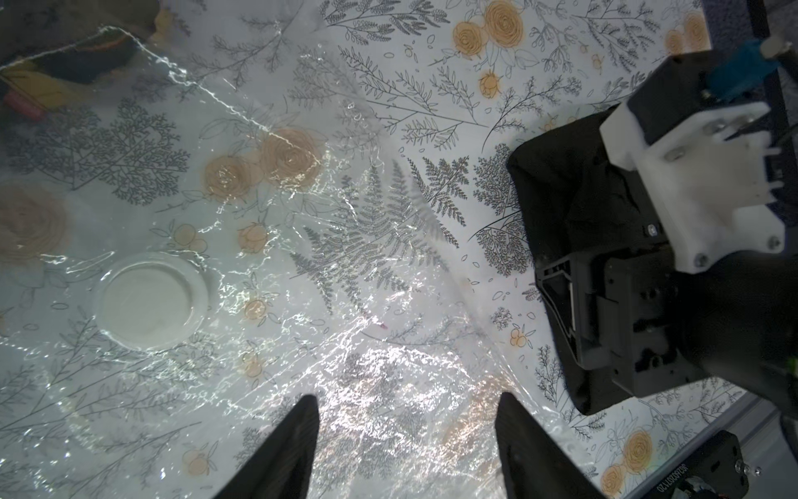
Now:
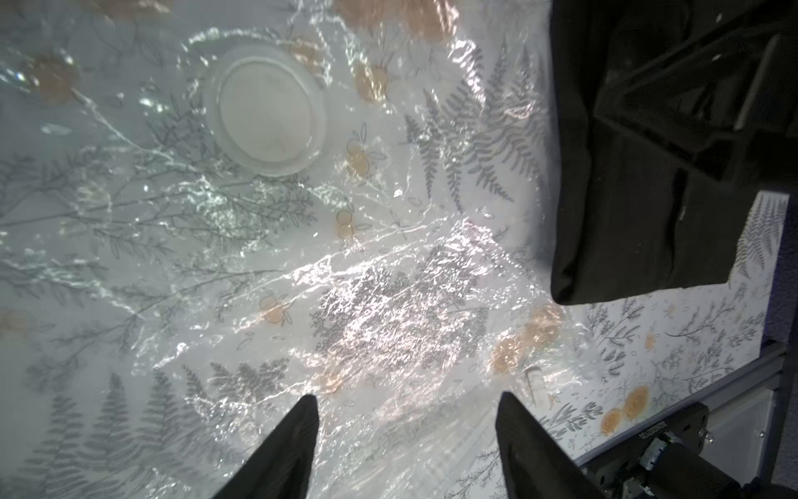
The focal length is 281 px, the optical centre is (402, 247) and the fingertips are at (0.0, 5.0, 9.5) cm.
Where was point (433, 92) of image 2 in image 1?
[312, 226]
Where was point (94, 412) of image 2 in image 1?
out of view
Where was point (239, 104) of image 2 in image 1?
[119, 306]
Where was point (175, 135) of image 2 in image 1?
[85, 336]
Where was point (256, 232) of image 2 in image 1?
[170, 394]
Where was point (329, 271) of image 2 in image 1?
[246, 410]
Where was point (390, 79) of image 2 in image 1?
[270, 229]
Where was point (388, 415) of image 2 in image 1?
out of view
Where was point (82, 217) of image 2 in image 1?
[12, 428]
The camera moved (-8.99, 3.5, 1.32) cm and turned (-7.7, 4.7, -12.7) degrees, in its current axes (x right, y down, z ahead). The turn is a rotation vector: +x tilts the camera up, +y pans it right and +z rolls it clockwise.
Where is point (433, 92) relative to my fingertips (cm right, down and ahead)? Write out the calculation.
Match in image 1: (312, 226)
Lens distortion: small
Corrected for the turn = (312, 226) rotated by (7.7, -4.7, 12.7) degrees = (295, 163)
Disparity in x = 295 - 433 = -138 px
Pixels from centre = 295 - 402 = -107 px
Depth = (focal length * move right - pixels from centre * move ahead) / disparity = (281 * (-8.99) - (-107) * 1.32) / (-138) = (-2526.19 - (-141.24)) / (-138) = -2384.95 / (-138) = 17.3 cm
Right of the camera ~ 1.9 cm
Down from the camera ~ -9.0 cm
From the fingertips = (right, down, depth) - fingertips = (1.9, -9.0, 17.3) - (0.0, 5.0, 9.5) = (1.9, -14.0, 7.8) cm
Would closing now pinch that exact spot? no
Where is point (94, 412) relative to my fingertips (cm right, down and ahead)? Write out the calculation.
Match in image 1: out of view, so can't triangulate
Estimated depth ~ 14.1 cm
Right of the camera ~ -15.6 cm
Down from the camera ~ 7.8 cm
From the fingertips = (right, down, depth) - fingertips = (-15.6, 7.8, 14.1) - (0.0, 5.0, 9.5) = (-15.6, 2.8, 4.6) cm
Would closing now pinch that exact spot? no
